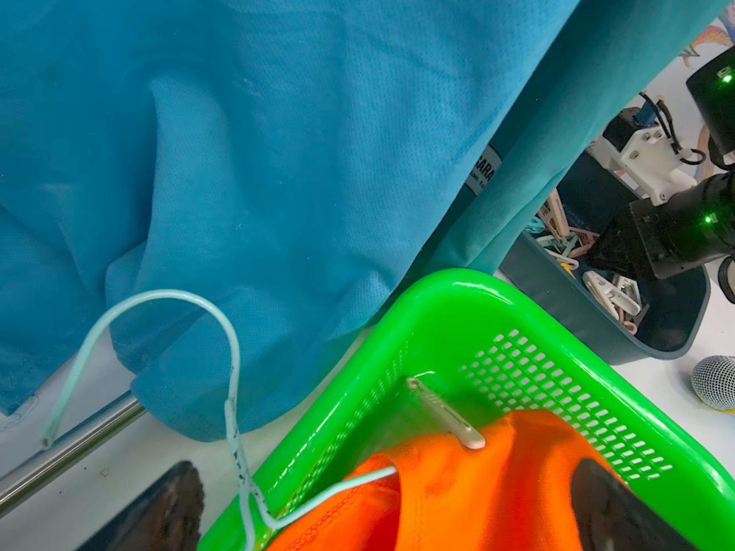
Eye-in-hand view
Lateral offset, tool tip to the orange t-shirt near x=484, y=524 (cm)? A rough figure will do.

6 centimetres right

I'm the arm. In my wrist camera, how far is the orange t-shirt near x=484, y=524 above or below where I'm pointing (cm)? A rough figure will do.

13 centimetres down

